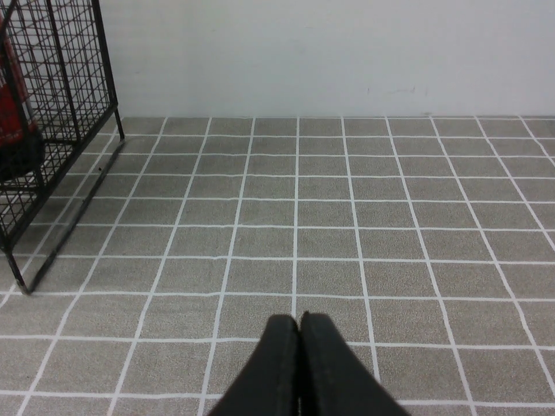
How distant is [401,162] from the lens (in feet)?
1.678

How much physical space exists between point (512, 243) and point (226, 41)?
34.8cm

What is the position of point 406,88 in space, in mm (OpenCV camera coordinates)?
(144, -133, 585)

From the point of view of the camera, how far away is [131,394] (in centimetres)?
29.3

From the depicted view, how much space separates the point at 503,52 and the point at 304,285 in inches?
14.45

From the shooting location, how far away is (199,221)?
0.434 meters

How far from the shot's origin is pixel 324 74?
579 mm

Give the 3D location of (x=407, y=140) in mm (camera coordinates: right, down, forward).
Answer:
(136, -71, 550)

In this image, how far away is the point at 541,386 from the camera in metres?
0.292

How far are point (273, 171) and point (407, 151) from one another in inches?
5.54

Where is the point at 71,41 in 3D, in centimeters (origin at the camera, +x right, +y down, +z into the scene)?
(-20.2, -16.4, 52.4)

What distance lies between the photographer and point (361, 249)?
0.398m

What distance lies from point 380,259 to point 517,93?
0.321m

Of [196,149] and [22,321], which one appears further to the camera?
[196,149]

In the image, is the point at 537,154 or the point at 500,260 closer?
the point at 500,260

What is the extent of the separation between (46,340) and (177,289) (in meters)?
0.086

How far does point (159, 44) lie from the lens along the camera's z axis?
0.563m

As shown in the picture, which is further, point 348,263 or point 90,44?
point 90,44

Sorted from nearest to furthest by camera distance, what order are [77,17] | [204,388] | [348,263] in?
[204,388], [348,263], [77,17]

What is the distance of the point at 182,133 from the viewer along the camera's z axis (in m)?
0.575

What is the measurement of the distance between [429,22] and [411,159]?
147mm

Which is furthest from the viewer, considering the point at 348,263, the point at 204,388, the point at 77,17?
the point at 77,17

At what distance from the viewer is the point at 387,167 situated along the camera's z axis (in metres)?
0.505
